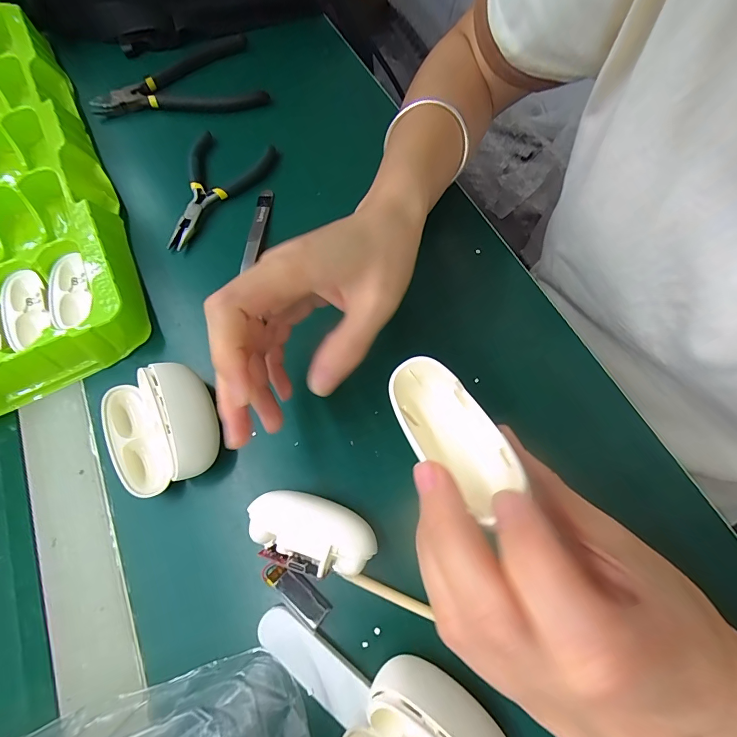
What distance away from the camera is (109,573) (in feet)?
0.666

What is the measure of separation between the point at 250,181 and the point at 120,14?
27.1 centimetres

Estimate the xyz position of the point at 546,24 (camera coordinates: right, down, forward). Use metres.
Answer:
(0.094, -0.183, 0.203)

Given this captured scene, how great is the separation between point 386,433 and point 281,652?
0.119 m

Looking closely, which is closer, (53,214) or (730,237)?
(730,237)

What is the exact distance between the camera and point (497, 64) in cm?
24.2

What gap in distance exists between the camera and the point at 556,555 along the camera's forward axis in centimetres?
8.6

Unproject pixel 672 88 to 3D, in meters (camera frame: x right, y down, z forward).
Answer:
(0.127, -0.117, 0.160)

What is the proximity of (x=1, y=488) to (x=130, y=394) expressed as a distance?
94 millimetres

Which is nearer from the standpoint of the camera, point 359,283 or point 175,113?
point 359,283

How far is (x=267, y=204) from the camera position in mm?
300

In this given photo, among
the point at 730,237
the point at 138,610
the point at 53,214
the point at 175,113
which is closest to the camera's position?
the point at 730,237

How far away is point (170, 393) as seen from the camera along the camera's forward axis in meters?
0.207

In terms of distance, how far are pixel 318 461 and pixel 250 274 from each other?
4.62 inches

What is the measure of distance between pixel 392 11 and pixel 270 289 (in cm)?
202.1

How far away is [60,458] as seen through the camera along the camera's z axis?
0.226 metres

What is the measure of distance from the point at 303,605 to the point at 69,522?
141mm

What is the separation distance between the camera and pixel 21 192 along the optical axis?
0.920 ft

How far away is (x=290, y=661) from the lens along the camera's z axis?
181 millimetres

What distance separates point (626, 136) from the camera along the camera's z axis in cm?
18.2

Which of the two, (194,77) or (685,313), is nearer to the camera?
(685,313)

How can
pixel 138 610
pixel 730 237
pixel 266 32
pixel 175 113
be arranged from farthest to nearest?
pixel 266 32, pixel 175 113, pixel 138 610, pixel 730 237

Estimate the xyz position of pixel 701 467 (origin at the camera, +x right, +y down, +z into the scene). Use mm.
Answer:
(243, 72, 279)
